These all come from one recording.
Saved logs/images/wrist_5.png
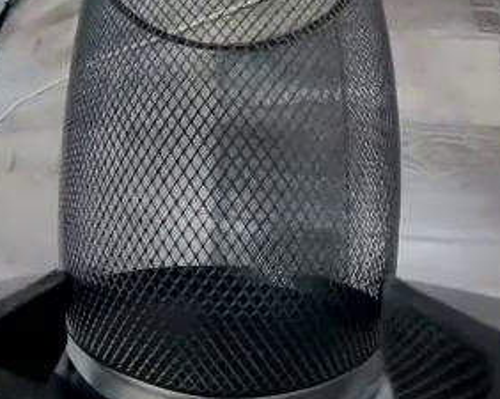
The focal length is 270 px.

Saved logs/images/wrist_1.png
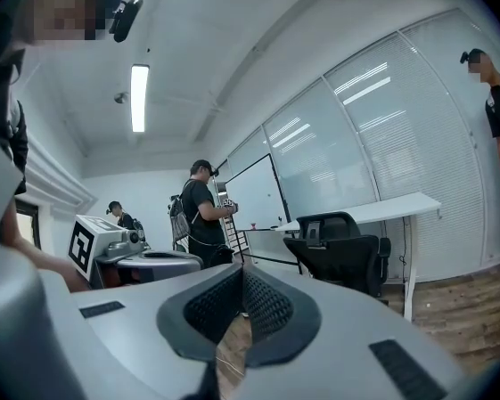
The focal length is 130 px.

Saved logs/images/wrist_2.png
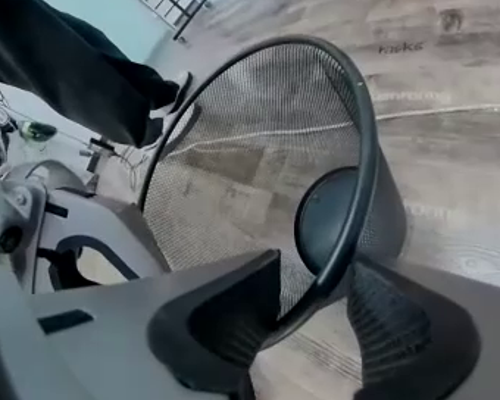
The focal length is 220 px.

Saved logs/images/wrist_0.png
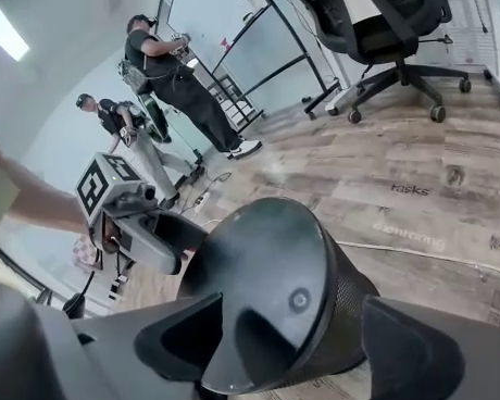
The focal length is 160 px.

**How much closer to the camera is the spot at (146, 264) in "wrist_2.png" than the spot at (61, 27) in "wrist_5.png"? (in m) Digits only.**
0.326

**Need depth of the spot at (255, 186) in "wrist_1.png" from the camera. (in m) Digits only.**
1.743

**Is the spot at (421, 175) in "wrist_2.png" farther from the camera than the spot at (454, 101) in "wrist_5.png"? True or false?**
true

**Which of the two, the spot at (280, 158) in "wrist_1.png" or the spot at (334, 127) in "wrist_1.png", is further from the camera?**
spot at (280, 158) in "wrist_1.png"

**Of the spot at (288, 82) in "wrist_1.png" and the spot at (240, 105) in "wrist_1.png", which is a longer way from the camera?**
spot at (240, 105) in "wrist_1.png"

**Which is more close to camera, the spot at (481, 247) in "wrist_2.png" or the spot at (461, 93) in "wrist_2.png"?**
spot at (481, 247) in "wrist_2.png"

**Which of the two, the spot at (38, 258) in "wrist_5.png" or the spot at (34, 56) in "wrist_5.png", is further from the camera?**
spot at (34, 56) in "wrist_5.png"

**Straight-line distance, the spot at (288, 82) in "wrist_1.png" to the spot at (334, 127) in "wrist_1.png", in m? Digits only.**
0.892

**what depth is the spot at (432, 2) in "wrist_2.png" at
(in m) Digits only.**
0.265

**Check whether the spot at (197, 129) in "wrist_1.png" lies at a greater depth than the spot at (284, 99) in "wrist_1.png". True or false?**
true

